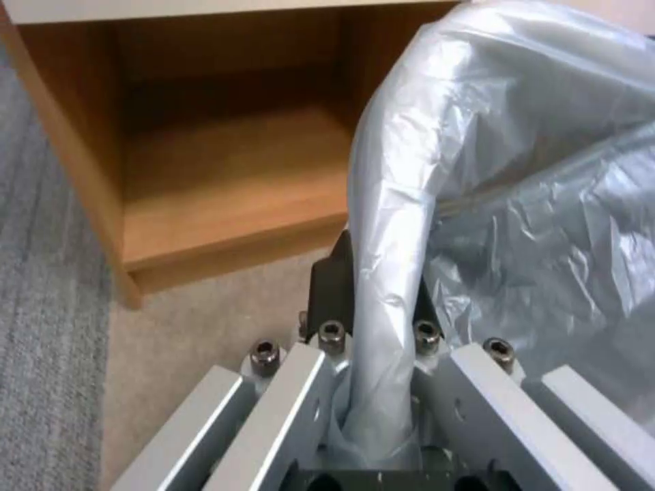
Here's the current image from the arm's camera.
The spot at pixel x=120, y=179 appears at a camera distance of 43.4 centimeters.
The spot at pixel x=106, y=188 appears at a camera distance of 37.4 centimeters.
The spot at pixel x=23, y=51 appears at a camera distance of 24.1 centimeters.
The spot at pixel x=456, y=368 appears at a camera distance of 8.4 centimeters.
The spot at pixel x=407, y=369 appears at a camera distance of 9.1 centimeters.
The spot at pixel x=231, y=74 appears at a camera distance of 61.6 centimeters.
